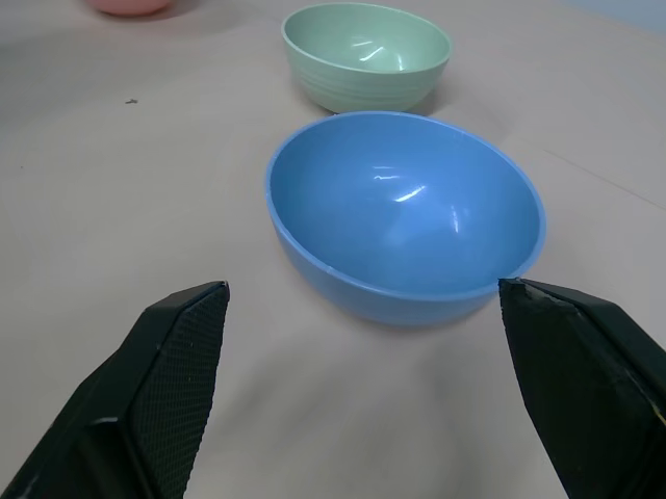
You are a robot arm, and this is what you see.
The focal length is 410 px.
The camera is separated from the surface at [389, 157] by 24.0 centimetres.
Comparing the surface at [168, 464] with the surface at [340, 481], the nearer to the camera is the surface at [168, 464].
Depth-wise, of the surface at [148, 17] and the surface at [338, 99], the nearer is the surface at [338, 99].
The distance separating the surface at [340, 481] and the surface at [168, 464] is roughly 10.0 centimetres.
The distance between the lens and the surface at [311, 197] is 22.3 centimetres.
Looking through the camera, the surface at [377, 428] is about 16.3 centimetres away.
